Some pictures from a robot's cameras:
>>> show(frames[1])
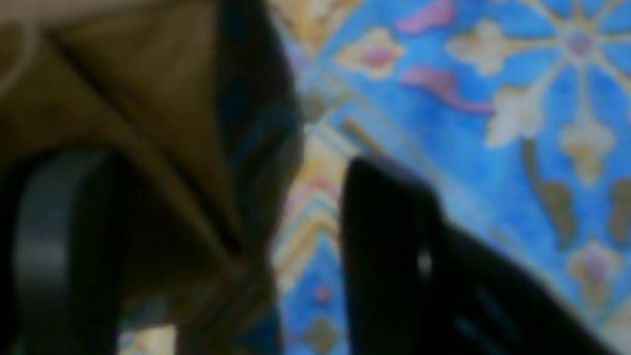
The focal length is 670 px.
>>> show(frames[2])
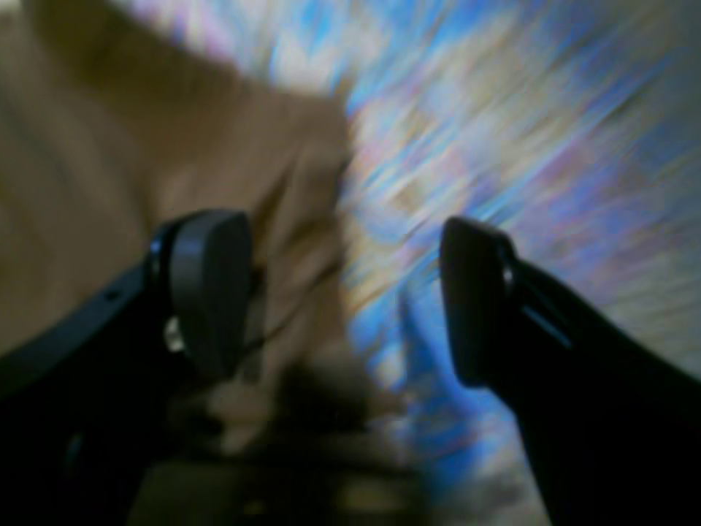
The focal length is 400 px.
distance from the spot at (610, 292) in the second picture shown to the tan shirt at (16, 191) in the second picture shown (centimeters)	29.1
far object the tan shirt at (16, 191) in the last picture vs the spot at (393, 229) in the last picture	spot at (393, 229) in the last picture
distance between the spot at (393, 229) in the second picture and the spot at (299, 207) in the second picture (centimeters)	4.7
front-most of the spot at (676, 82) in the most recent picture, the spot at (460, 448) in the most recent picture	spot at (460, 448) in the most recent picture
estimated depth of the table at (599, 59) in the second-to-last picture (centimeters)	17.0
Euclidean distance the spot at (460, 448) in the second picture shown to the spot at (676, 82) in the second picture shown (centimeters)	29.6
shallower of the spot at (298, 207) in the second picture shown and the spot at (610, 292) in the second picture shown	spot at (298, 207) in the second picture shown
